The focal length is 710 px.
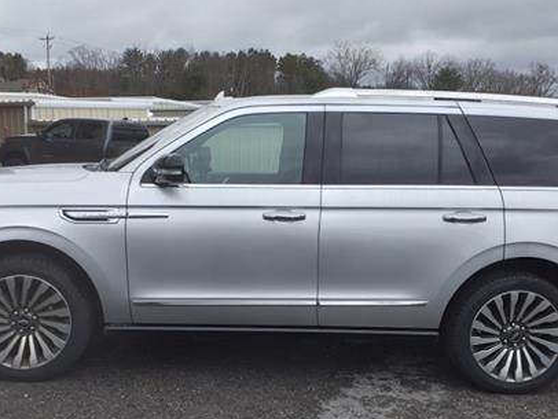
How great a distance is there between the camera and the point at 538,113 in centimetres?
465

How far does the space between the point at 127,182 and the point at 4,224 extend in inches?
30.9

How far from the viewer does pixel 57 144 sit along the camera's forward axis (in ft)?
61.4

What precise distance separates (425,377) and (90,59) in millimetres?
79856

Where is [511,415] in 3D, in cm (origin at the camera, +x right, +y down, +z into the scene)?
(137, 122, 416)

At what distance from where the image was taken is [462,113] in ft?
15.1

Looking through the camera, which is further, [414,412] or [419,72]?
[419,72]

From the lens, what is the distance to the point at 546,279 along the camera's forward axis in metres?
4.53

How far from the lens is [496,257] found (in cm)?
437

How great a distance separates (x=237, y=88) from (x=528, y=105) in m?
65.2

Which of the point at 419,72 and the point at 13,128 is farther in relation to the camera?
the point at 419,72

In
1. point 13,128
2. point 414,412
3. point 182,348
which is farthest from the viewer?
point 13,128

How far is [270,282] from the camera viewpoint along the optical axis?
4404mm

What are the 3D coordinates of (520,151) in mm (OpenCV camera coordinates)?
(1533, -366, 4549)

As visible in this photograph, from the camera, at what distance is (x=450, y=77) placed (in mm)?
49914

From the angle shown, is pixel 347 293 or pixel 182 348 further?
pixel 182 348

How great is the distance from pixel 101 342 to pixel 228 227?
174 cm

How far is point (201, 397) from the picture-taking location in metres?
4.28

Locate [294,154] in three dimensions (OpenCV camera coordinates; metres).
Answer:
(0.10, -0.35, 4.52)

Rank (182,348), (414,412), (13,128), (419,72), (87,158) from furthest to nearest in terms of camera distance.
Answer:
(419,72) > (13,128) > (87,158) > (182,348) > (414,412)

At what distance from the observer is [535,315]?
14.5 ft

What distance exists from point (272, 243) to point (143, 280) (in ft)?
2.75

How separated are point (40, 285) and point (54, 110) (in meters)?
36.4
